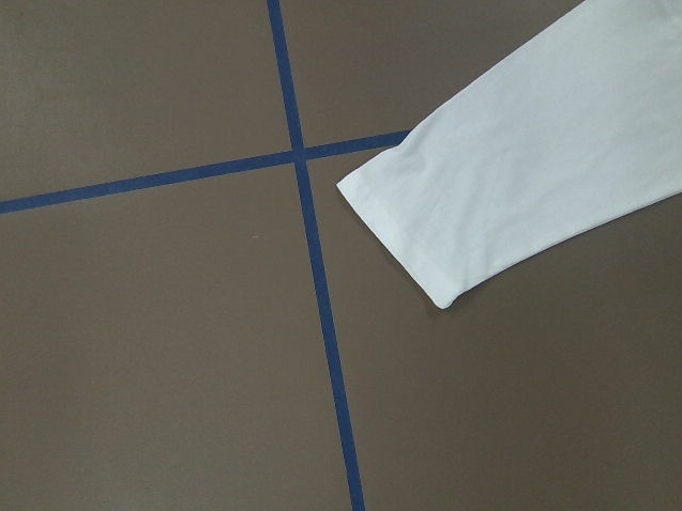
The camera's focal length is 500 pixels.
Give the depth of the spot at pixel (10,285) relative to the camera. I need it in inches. 16.1 inches or so.
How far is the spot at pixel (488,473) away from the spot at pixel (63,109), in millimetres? They're about 454 millimetres apart.
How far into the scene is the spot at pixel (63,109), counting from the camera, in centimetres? The spot at pixel (63,109) sits about 41.3 centimetres away.
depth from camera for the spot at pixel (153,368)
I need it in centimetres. Somewhere near 40.2 centimetres.
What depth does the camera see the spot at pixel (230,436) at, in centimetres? Around 39.8 centimetres.
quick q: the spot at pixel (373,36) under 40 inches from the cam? Yes.
